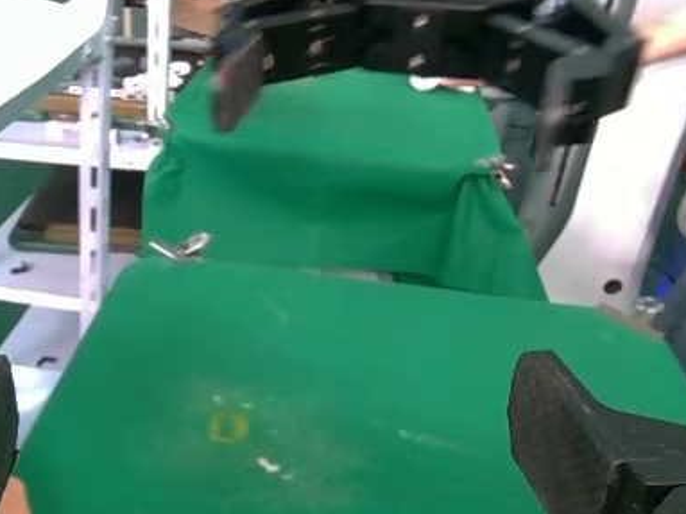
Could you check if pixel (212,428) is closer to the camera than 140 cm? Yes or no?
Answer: Yes
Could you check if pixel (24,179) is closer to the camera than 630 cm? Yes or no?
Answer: Yes
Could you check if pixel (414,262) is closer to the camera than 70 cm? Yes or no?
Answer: No
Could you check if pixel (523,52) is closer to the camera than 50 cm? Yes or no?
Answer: Yes
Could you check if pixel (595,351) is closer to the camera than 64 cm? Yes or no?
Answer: No
